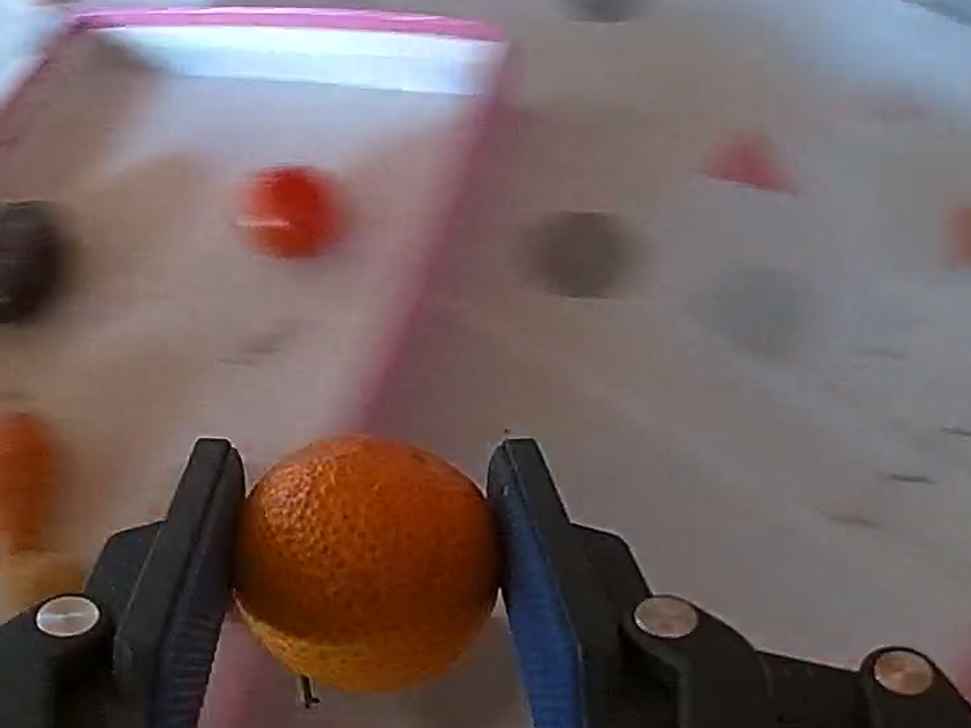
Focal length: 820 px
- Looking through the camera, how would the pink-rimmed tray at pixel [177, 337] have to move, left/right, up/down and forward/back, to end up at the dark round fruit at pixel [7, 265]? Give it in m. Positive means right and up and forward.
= [-0.060, +0.021, +0.006]
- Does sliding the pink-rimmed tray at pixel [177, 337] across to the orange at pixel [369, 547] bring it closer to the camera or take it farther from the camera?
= closer
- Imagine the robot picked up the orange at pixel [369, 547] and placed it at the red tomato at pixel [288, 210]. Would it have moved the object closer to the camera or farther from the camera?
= farther
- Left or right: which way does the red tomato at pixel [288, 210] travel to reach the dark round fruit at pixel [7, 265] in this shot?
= left
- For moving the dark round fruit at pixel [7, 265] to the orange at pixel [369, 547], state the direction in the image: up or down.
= down
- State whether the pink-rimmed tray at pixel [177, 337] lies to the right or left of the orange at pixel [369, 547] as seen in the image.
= left
